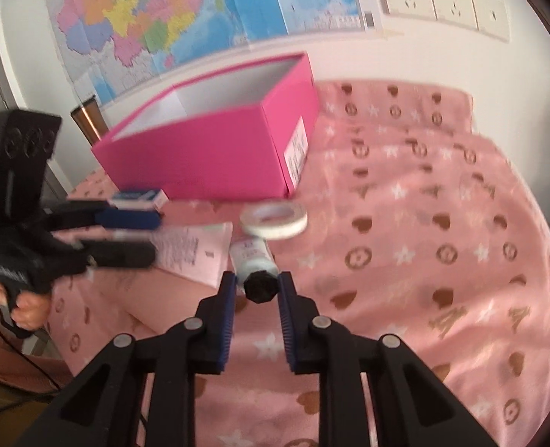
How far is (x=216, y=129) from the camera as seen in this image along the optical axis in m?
0.181

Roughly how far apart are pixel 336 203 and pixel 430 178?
113mm

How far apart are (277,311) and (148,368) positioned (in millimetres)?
105

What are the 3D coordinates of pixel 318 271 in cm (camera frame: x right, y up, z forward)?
(3.2, -3.5, 16.9)

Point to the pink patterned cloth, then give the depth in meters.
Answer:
(436, 248), 0.155 meters

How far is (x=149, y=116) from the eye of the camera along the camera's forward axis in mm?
355

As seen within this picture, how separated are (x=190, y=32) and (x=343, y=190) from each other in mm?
429

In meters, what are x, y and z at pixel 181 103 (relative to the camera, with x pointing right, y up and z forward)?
(-0.195, 0.256, 0.421)

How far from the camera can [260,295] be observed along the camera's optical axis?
115mm

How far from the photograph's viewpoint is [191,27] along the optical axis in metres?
0.316

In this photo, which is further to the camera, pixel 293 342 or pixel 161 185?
pixel 161 185

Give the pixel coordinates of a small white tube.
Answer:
[252, 257]

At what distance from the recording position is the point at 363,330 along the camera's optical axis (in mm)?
128

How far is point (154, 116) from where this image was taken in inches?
14.36

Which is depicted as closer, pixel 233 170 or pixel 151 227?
pixel 151 227

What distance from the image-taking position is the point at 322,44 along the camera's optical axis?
29.7cm

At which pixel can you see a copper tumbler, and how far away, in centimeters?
[89,121], 41.1 centimeters

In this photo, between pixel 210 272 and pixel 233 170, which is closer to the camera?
pixel 210 272

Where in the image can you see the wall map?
[189,24]

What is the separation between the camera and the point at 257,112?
6.27 inches

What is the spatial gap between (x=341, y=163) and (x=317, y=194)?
0.198ft
